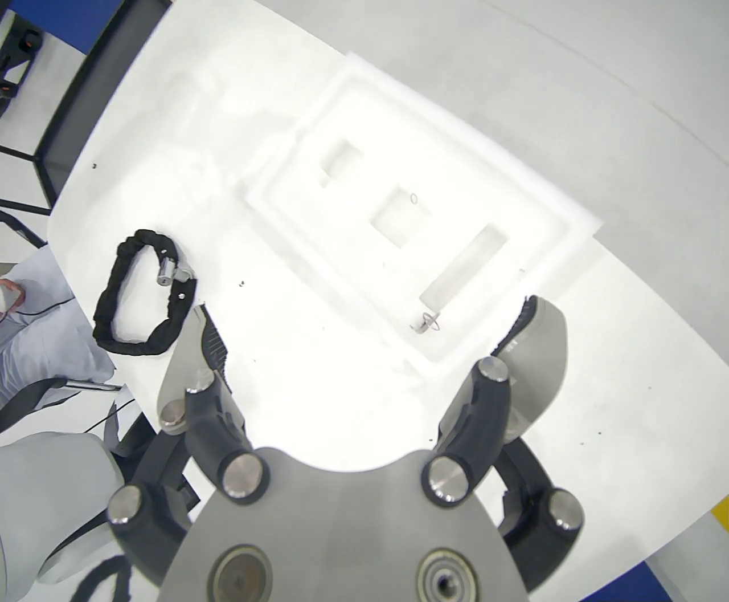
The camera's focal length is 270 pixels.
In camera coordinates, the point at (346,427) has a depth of 32.4 centimeters.
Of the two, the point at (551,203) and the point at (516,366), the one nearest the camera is the point at (516,366).
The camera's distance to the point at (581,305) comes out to 25.1 centimeters.
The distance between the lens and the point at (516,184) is 23.7 centimeters.
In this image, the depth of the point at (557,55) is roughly 77.1 centimeters.
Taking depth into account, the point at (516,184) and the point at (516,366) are 22.5 centimeters apart.
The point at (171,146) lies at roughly 41.8 centimeters from the camera.
